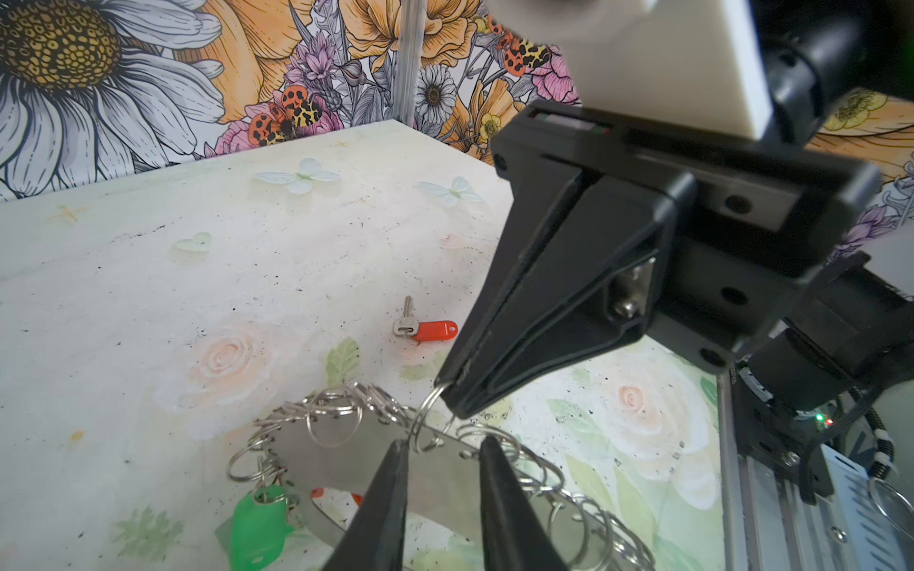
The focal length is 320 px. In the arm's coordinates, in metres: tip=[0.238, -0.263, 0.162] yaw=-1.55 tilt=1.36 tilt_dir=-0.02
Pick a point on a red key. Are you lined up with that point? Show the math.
Red key: at (425, 329)
Going straight down, the gripper lands: below the image
Error right in the image ≈ 0.009 m
Error up in the image ≈ 0.176 m
Image right, in the arm's axes = (cos(yaw), sin(yaw)) = (cos(-1.55), sin(-1.55)) = (0.021, -1.000)
Image up, in the arm's axes = (-sin(yaw), cos(yaw)) = (1.000, 0.021)
Move = error right · image right + error up · image up = 0.009 · (0.021, -1.000) + 0.176 · (1.000, 0.021) = (0.176, -0.005) m
New position = tip + move = (0.238, -0.263) + (0.176, -0.005) = (0.414, -0.268) m
Length of the move = √(0.176² + (-0.005)²) = 0.176 m
Lined up (within 0.02 m)? 0.176 ≥ 0.02, so no
